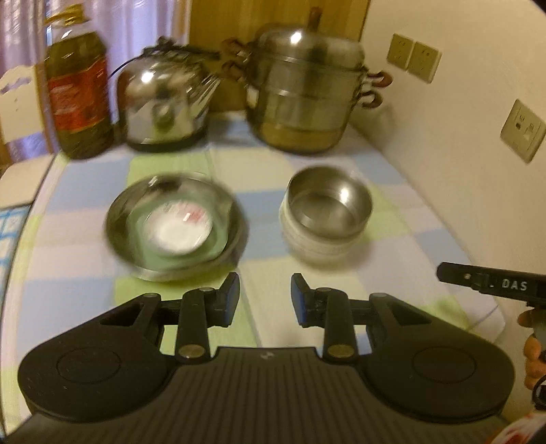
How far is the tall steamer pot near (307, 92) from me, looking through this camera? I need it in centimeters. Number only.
46.0
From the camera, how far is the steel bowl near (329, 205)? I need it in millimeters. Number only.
357
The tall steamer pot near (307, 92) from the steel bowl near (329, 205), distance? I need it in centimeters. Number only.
25.2
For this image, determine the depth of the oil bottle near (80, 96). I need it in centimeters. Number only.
36.6
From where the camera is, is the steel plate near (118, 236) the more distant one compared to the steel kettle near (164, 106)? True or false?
false
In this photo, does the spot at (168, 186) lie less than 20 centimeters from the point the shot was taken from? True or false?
false
